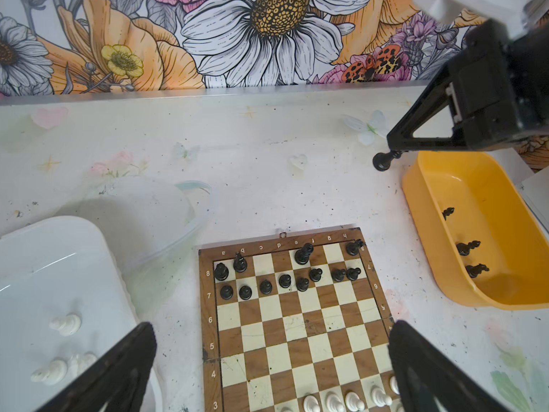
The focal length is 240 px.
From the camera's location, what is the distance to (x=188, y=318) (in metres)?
0.297

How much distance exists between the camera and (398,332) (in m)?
0.092

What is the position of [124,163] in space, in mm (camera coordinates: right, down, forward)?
(-235, -62, 378)

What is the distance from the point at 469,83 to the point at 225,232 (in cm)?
30.1

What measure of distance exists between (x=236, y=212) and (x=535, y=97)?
12.59 inches

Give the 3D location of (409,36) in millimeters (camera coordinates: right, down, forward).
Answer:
(301, -353, 529)

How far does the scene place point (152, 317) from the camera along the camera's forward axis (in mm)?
291

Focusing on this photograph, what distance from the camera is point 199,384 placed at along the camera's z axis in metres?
0.270

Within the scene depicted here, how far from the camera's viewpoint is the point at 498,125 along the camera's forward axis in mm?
141

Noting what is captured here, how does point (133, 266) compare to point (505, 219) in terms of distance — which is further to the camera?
point (505, 219)

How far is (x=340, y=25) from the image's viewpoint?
0.468 metres

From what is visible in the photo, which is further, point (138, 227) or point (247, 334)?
point (138, 227)

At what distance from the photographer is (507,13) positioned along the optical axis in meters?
0.150

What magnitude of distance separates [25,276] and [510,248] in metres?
0.681

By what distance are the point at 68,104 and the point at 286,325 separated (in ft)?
1.608

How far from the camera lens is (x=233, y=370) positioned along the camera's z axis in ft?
0.877

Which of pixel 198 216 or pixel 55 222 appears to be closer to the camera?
pixel 55 222

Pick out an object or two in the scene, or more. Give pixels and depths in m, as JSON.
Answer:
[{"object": "board", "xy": [310, 338], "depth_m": 0.293}]
